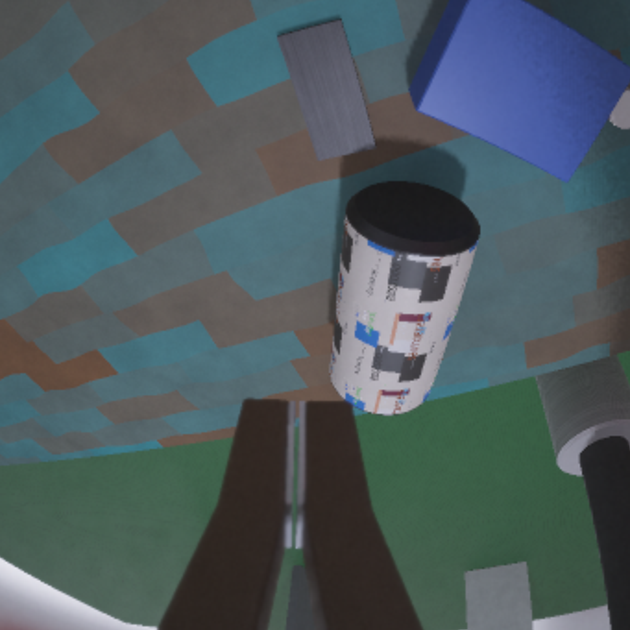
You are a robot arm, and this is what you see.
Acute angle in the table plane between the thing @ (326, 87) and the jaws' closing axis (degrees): 71 degrees
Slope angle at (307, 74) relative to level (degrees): 0 degrees
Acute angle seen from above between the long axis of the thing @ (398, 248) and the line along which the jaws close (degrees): 90 degrees
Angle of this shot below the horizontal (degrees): 48 degrees
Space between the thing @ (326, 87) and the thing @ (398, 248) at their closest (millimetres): 18 mm
